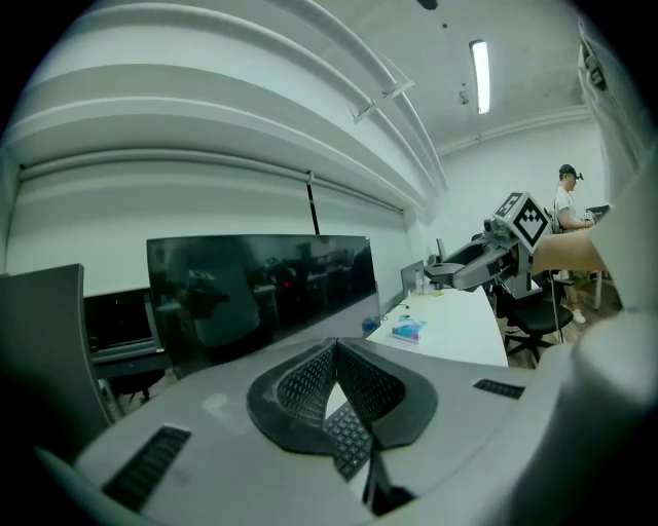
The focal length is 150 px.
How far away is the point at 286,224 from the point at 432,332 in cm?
89.5

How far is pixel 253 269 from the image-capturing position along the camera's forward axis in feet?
0.890

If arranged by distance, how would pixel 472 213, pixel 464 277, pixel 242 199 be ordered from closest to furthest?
pixel 464 277, pixel 242 199, pixel 472 213

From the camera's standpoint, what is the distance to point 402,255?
74.38 inches

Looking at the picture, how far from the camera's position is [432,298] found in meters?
1.004

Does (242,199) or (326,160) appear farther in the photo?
(326,160)

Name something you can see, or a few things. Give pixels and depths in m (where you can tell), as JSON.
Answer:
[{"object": "monitor", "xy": [256, 294], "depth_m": 0.270}, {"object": "distance", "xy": [568, 200]}]

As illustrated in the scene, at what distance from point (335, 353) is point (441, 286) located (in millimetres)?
1464

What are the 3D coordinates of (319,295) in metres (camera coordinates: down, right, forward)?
(0.080, -0.030, 0.378)

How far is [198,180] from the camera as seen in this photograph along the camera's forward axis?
513 mm

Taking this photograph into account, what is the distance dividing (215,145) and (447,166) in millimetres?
3379

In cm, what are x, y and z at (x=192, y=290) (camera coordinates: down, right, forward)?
(4.2, -21.6, 19.4)

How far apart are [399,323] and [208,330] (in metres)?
0.683

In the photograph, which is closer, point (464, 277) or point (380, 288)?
point (464, 277)

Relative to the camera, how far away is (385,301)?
143.3cm

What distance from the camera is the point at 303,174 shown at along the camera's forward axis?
35.72 inches

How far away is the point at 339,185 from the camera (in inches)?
45.80

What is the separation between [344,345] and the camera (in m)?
0.098
